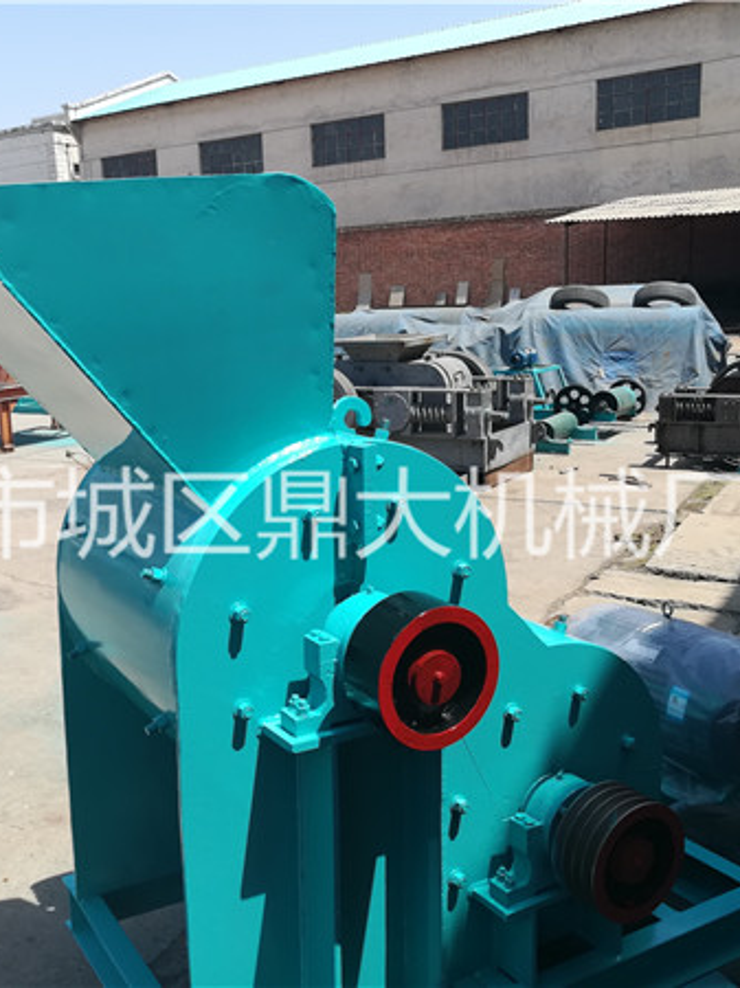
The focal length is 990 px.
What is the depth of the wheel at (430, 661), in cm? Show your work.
Opposite edges: (419, 592), (419, 751)
Physical size ~ 26.4 cm
Size in the image = 751 - 592 = 159 px
Distance = focal length * physical size / size in the image = 990 * 26.4 / 159 = 164.4 cm
